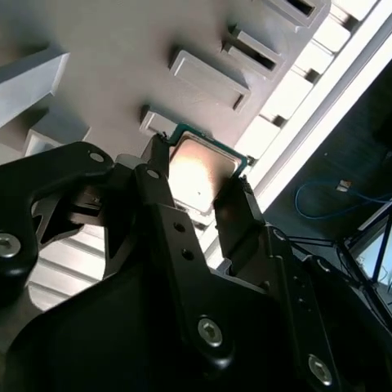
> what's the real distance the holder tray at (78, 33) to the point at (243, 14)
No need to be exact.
Approximately 112 mm
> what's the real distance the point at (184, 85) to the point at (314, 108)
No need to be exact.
Approximately 104 mm
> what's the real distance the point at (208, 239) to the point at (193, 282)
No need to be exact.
Approximately 248 mm
